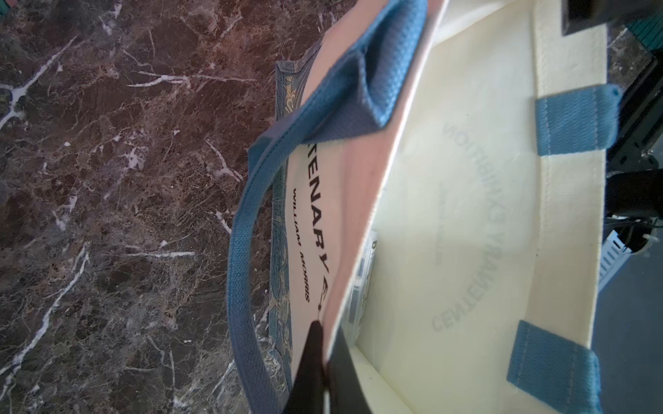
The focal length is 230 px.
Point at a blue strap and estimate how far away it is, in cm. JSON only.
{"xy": [576, 115], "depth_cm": 15.0}
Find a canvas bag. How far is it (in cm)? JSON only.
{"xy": [489, 71], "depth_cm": 17.3}
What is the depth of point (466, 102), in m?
0.192
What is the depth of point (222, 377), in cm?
31.3
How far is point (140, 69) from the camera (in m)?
0.319
